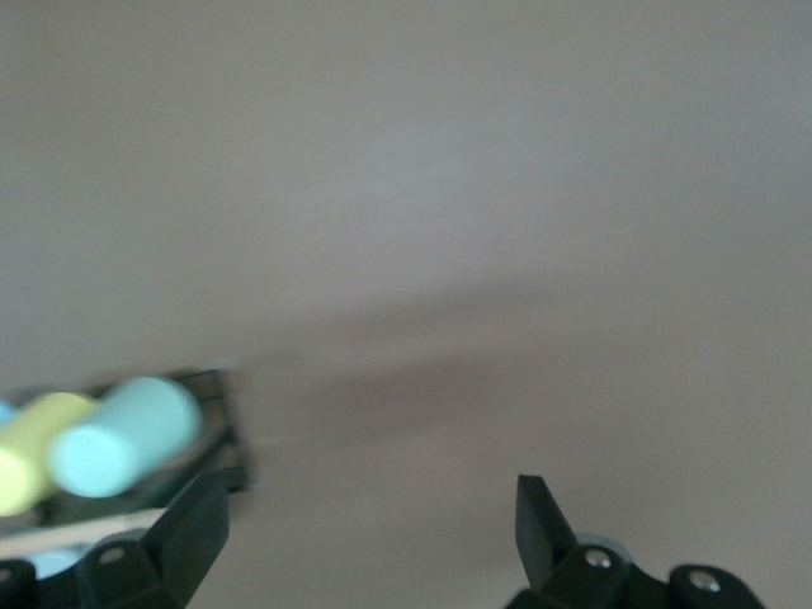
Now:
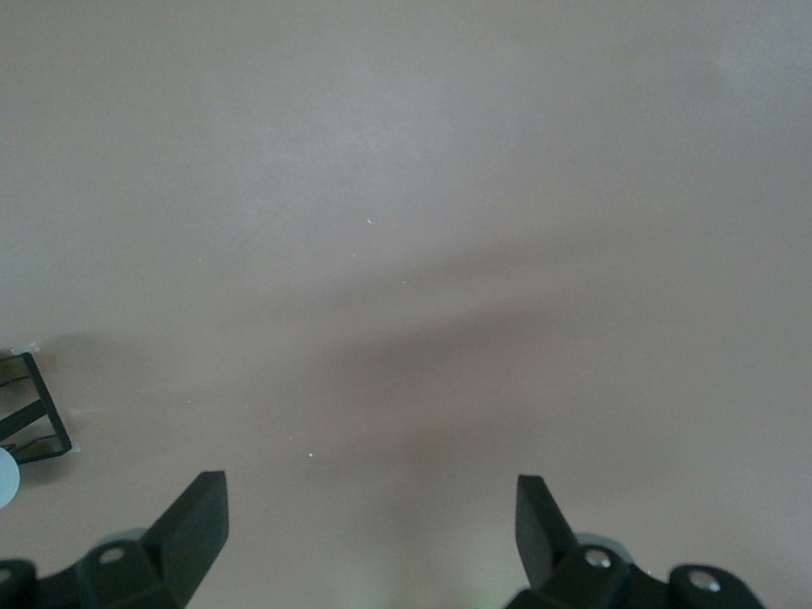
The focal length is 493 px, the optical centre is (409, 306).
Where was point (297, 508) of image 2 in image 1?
[500, 566]
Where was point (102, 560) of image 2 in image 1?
on the gripper
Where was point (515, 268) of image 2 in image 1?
[783, 291]
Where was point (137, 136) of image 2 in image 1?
[370, 126]
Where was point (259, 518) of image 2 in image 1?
[454, 576]
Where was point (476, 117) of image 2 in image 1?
[754, 116]
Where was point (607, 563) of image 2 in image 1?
on the gripper
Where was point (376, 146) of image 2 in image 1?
[637, 146]
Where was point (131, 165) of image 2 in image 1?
[359, 158]
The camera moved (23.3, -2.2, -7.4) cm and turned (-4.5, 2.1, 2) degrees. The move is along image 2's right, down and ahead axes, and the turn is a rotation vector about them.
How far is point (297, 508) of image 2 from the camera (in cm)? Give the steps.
In image 1: (500, 566)
Lens distortion: small
Corrected for the turn = (500, 566) rotated by (4.5, -2.1, -2) degrees = (486, 514)
Disparity in x = 486 - 297 = 189 px
Pixels from centre = 486 - 409 = 77 px
Depth = (focal length * move right - pixels from centre * move ahead) / disparity = (493 * 23.3 - 77 * (-7.4)) / 189 = (11486.9 - (-569.8)) / 189 = 12056.7 / 189 = 63.8 cm
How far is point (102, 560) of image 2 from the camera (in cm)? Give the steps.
In image 1: it moves with the camera, so can't triangulate
Depth by eye ~ 11.0 cm
